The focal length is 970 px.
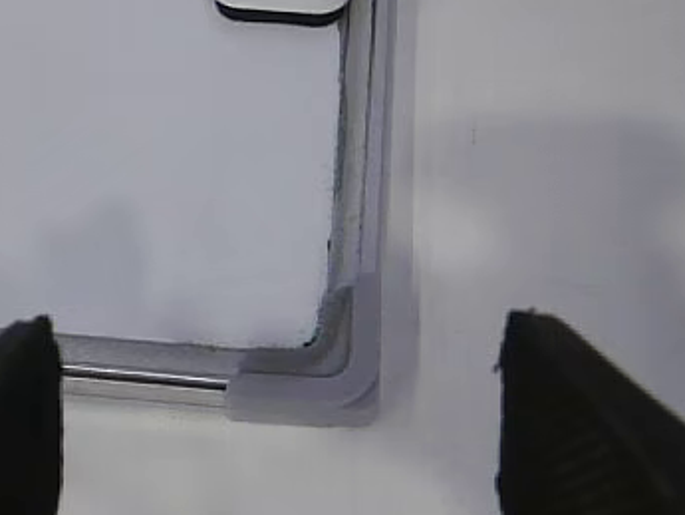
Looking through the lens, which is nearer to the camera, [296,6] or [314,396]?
[314,396]

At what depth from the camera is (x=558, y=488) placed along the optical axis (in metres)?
0.104

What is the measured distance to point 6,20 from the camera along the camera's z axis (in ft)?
1.289

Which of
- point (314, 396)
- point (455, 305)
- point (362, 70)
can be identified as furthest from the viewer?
point (362, 70)

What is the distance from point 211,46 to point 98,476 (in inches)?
6.98

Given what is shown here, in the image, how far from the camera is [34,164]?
35.6cm

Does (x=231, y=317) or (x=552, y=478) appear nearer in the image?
(x=552, y=478)

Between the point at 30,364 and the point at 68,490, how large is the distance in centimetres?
21.1

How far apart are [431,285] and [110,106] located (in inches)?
5.61

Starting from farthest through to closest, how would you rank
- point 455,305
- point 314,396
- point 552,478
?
point 455,305 → point 314,396 → point 552,478

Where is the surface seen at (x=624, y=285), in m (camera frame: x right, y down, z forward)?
(0.097, 0.009, 0.346)

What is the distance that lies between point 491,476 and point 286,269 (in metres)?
0.094

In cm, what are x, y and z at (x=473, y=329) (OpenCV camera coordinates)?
(4.4, 2.4, 33.5)

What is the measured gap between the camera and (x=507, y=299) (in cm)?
34.1

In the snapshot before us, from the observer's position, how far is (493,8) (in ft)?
1.350

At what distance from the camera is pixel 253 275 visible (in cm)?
33.7

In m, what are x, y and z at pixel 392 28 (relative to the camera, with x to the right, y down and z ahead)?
(0.021, -0.096, 0.403)

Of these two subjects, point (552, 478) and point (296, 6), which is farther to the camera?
point (296, 6)

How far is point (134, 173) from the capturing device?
1.170ft

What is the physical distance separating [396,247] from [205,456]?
0.099m

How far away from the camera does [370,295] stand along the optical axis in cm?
32.5

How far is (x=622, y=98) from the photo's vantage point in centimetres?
39.0

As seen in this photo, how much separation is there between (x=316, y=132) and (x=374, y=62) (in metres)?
0.040
